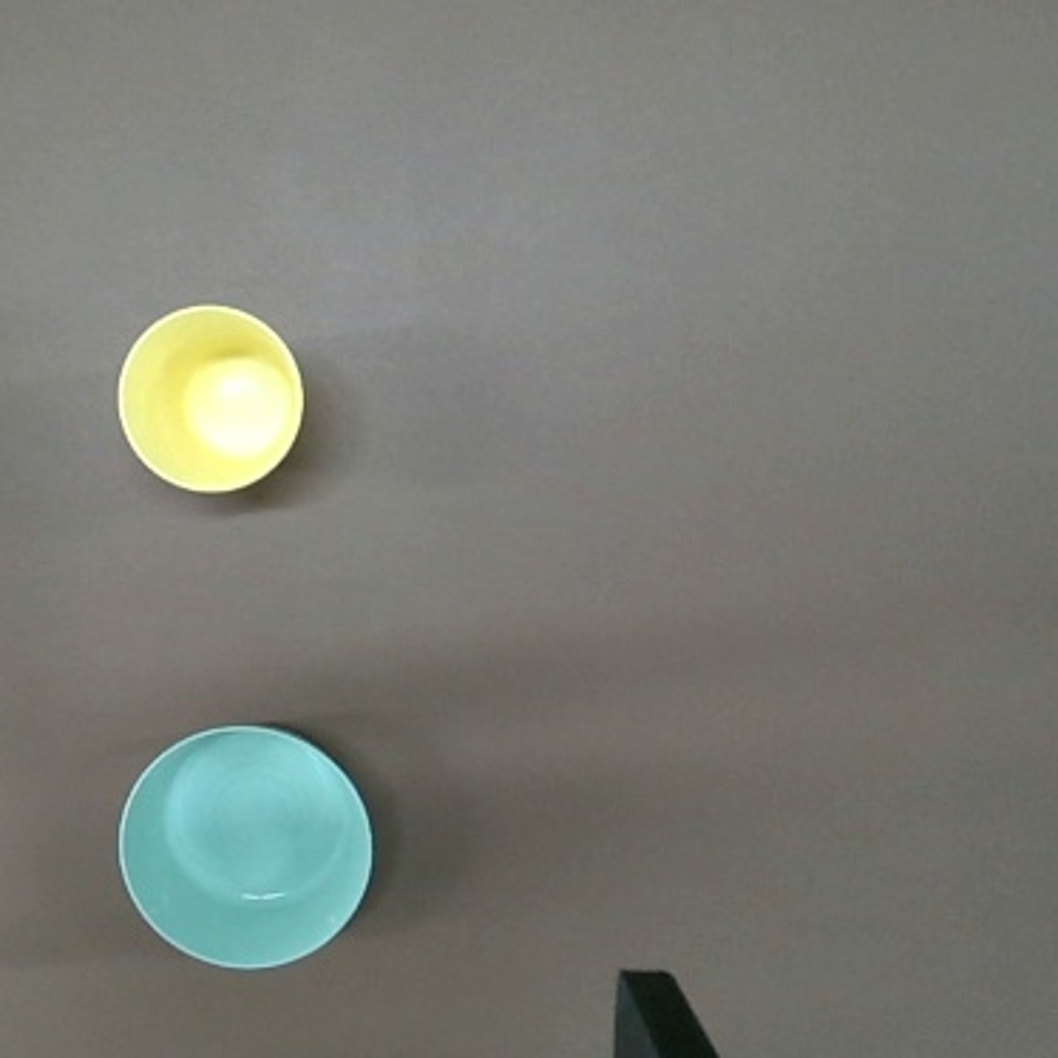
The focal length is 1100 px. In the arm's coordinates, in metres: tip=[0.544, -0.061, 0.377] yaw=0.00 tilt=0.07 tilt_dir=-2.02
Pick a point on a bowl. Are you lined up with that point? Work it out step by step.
Bowl: at (248, 846)
Where the gripper would land: (370, 577)
Error right in the picture ~ -0.065 m
Error up in the picture ~ -0.139 m
Picture right, in the arm's axes = (cos(yaw), sin(yaw)) = (cos(0.00), sin(0.00)) = (1.000, 0.000)
Picture up, in the arm's axes = (-sin(yaw), cos(yaw)) = (0.000, 1.000)
Move = error right * picture right + error up * picture up = -0.065 * (1.000, 0.000) + (-0.139) * (0.000, 1.000) = (-0.065, -0.139) m
Goal = tip + move = (0.544, -0.061) + (-0.065, -0.139) = (0.479, -0.200) m
Length of the move = sqrt((-0.065)**2 + (-0.139)**2) = 0.153 m
Lined up (within 0.02 m)? 0.153 >= 0.02, so no
